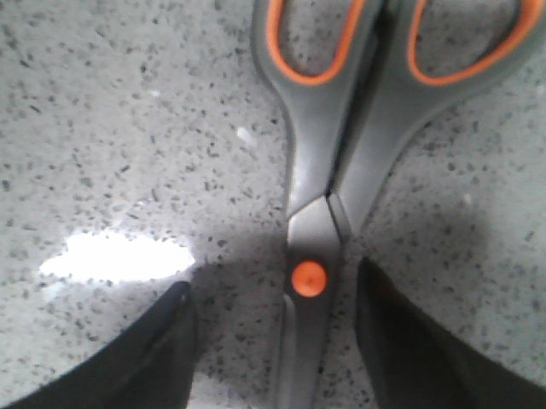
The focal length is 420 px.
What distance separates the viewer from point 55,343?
13.1 centimetres

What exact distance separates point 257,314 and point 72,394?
6.8 centimetres

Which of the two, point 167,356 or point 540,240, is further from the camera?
point 540,240

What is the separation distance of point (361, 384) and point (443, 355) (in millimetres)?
63

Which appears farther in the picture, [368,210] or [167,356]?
[368,210]

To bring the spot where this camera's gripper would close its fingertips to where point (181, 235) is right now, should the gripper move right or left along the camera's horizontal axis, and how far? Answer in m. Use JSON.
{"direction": "left", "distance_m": 0.030}

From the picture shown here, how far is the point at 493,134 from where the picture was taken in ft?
0.412

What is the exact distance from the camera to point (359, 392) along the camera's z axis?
130 mm

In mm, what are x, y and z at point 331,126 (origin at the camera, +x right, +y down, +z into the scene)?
(17, -19, 117)

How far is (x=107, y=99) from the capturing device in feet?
0.415

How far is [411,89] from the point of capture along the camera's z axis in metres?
0.116

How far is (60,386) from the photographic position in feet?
0.225

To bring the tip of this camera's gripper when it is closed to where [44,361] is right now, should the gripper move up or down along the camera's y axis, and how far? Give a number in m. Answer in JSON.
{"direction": "down", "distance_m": 0.020}

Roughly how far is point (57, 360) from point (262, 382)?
64 millimetres

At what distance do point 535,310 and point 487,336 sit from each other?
0.64 inches

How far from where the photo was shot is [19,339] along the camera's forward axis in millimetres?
131

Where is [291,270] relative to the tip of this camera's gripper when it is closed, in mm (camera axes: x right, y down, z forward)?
(3, -10, 7)

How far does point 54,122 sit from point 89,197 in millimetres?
25

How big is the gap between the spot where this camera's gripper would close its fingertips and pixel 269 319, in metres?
0.014

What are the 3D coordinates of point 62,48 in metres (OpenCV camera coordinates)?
(-0.062, -0.044, 0.126)

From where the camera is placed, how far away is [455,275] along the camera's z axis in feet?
0.419

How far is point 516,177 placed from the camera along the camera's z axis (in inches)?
4.96

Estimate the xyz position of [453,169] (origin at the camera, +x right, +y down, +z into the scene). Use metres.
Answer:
(0.055, -0.007, 0.126)

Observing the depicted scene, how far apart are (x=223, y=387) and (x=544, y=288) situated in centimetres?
10.2

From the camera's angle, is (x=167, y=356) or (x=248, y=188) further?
(x=248, y=188)
